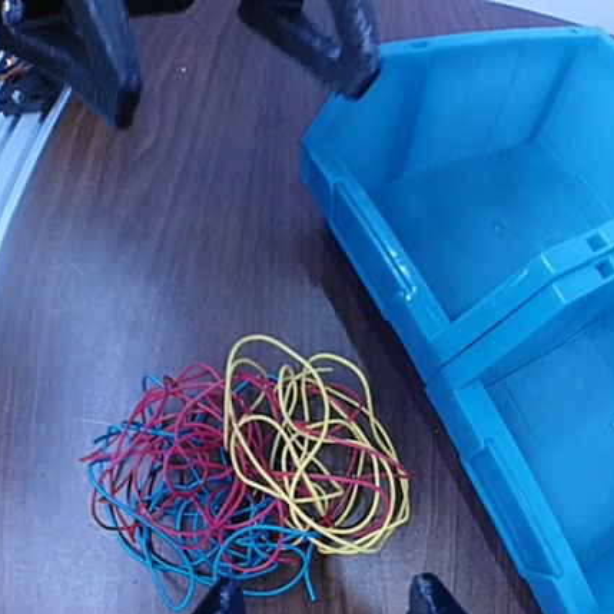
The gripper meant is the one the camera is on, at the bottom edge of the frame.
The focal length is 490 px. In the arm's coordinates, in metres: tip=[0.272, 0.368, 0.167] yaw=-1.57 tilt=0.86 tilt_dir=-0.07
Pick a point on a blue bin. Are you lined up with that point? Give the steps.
Blue bin: at (501, 158)
Spot straight below the gripper: (303, 576)
Offset right in the picture ≈ 0.151 m
Offset up in the picture ≈ 0.280 m
Picture right, in the arm's axes = (cos(yaw), sin(yaw)) = (cos(-1.57), sin(-1.57)) = (0.001, -1.000)
Picture up, in the arm's axes = (-sin(yaw), cos(yaw)) = (1.000, 0.001)
Move = offset right · picture right + offset up · picture up = 0.151 · (0.001, -1.000) + 0.280 · (1.000, 0.001) = (0.280, -0.151) m
New position = tip + move = (0.272, 0.368) + (0.280, -0.151) = (0.552, 0.217) m
Length of the move = √(0.280² + (-0.151)²) = 0.318 m
Lined up (within 0.02 m)? 0.318 ≥ 0.02, so no
